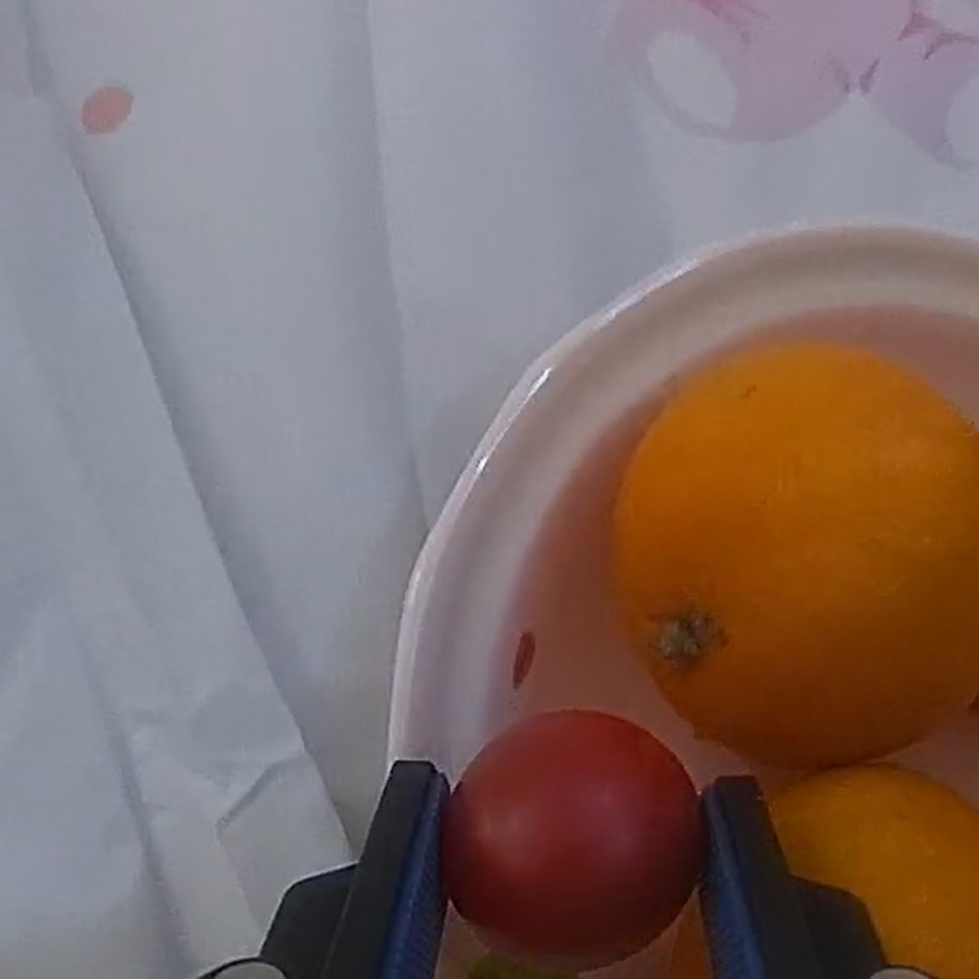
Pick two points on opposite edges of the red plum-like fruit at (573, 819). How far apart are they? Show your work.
Physical size ≈ 3.0 cm
Edges: (569, 968), (577, 709)
Size in pixels = √((577 − 569)² + (968 − 709)²) = 259 px
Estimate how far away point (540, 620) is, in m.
0.15
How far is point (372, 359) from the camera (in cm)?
16.1
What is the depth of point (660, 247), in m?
0.18
